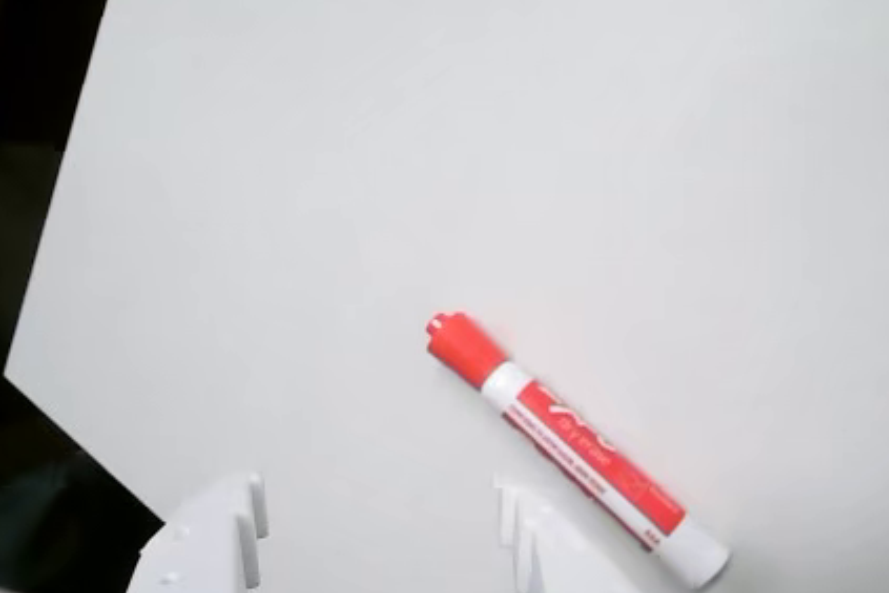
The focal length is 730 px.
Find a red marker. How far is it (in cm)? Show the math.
Location: (581, 451)
Edges: (434, 318), (718, 575)
Apparent size = sqrt((718 - 434)^2 + (575 - 318)^2) = 383 px
Actual size: about 12.1 cm
Depth = focal length * actual size / apparent size = 730 * 12.1 / 383 = 23.1 cm
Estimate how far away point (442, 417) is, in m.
0.27
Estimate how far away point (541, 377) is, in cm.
24.9
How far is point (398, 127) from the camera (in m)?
0.25
